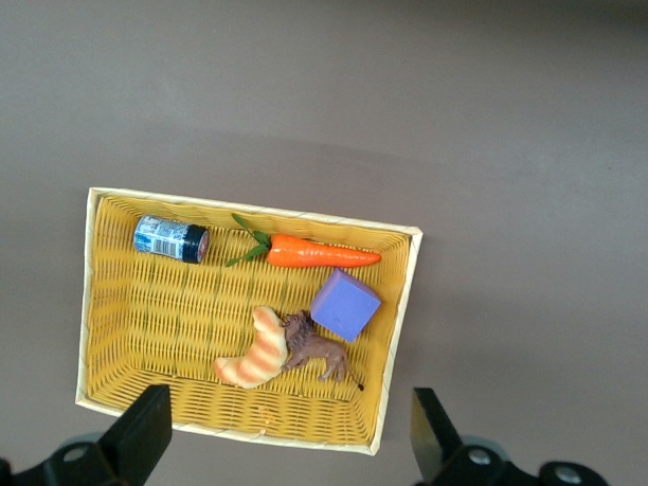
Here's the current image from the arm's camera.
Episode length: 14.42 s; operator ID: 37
Q1. What is the distance between the camera and the yellow basket at pixel column 109, row 342?
A1. It's about 0.536 m away.

Q2. Let me check the distance from the yellow basket at pixel column 109, row 342 to point column 583, row 380.
A2. roughly 0.646 m

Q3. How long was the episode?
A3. 14.42 s

Q4. Work out how far point column 228, row 146 is from the camera's viewpoint.
A4. I'd say 0.526 m.

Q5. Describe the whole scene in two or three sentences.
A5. A rectangular yellow woven basket with a pale rim sits on a plain grey surface, holding a toy carrot, a small labelled cylindrical container, a purple block, a croissant and a brown toy animal. The dark tips of a gripper reach in from the bottom edge of the photo.

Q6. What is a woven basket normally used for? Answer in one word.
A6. Storage

Q7. depth from camera for point column 467, row 267
A7. Roughly 0.543 m.

